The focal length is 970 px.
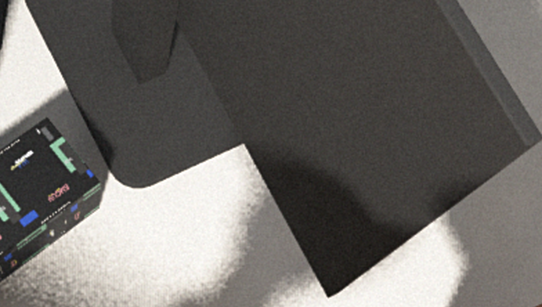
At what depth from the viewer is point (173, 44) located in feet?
2.727

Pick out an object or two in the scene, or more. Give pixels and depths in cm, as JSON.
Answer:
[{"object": "monitor", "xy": [279, 47], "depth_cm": 56.7}, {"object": "box", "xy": [7, 209], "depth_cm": 69.6}]

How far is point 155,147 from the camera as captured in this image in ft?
2.620

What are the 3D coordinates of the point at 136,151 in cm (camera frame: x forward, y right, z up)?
(79.5, -11.1, 0.2)

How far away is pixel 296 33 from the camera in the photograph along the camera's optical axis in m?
0.537

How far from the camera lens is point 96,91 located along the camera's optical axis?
805 millimetres

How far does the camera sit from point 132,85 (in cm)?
81.3

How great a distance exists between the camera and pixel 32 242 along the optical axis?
71.8 cm

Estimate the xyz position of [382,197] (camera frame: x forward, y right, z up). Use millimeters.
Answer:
(526, 59, -23)

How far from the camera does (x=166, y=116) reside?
80.9cm

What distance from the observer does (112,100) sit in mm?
805
